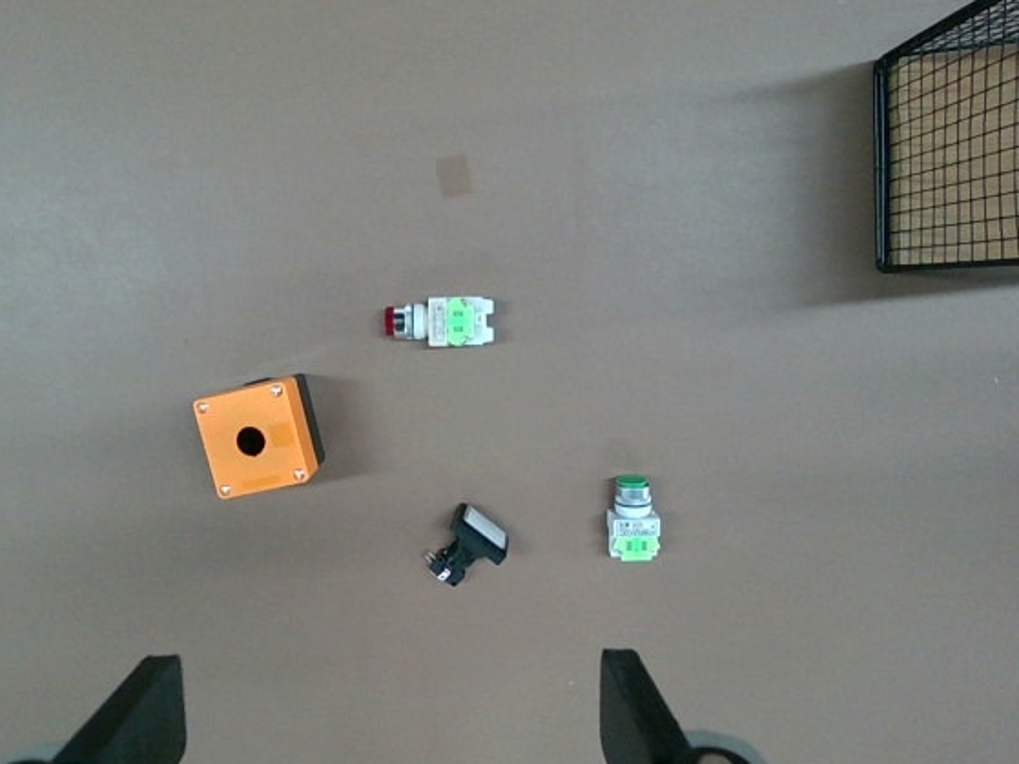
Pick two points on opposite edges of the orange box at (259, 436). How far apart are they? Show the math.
Actual size ≈ 7.8 cm
Endpoints: (247, 385), (273, 488)
Size in the image = √((273 - 247)² + (488 - 385)²) = 106 px
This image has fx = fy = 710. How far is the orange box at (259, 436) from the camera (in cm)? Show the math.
Depth = focal length × actual size / size in the image = 710 × 7.8 / 106 = 52.2 cm
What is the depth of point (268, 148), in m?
0.546
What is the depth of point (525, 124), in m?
0.536
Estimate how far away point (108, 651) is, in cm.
61.6
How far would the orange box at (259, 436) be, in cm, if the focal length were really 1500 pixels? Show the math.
Depth = focal length × actual size / size in the image = 1500 × 7.8 / 106 = 110.4 cm
